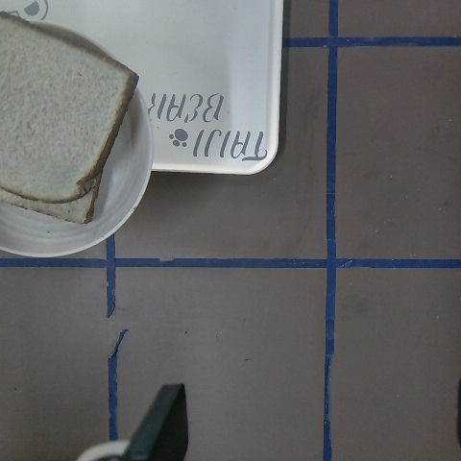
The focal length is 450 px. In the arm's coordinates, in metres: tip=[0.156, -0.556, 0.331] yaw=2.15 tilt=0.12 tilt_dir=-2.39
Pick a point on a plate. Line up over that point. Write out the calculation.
Plate: at (13, 230)
Spot straight below the gripper: (304, 284)
Offset right in the picture ≈ -0.246 m
Offset up in the picture ≈ 0.064 m
Picture right, in the arm's axes = (cos(yaw), sin(yaw)) = (cos(2.15), sin(2.15)) = (-0.547, 0.837)
Picture up, in the arm's axes = (-sin(yaw), cos(yaw)) = (-0.837, -0.547)
Move = offset right * picture right + offset up * picture up = -0.246 * (-0.547, 0.837) + 0.064 * (-0.837, -0.547) = (0.081, -0.241) m
Goal = tip + move = (0.156, -0.556) + (0.081, -0.241) = (0.237, -0.797) m
Distance to move = sqrt(0.081^2 + (-0.241)^2) = 0.254 m
Lined up to begin with (within 0.02 m)? 0.254 >= 0.02, so no
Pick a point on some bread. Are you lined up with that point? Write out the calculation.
Bread: at (55, 98)
Spot straight below the gripper: (304, 284)
Offset right in the picture ≈ -0.184 m
Offset up in the picture ≈ 0.160 m
Picture right, in the arm's axes = (cos(yaw), sin(yaw)) = (cos(2.15), sin(2.15)) = (-0.547, 0.837)
Picture up, in the arm's axes = (-sin(yaw), cos(yaw)) = (-0.837, -0.547)
Move = offset right * picture right + offset up * picture up = -0.184 * (-0.547, 0.837) + 0.160 * (-0.837, -0.547) = (-0.033, -0.242) m
Goal = tip + move = (0.156, -0.556) + (-0.033, -0.242) = (0.123, -0.798) m
Distance to move = sqrt((-0.033)^2 + (-0.242)^2) = 0.244 m
Lined up (within 0.02 m)? 0.244 >= 0.02, so no
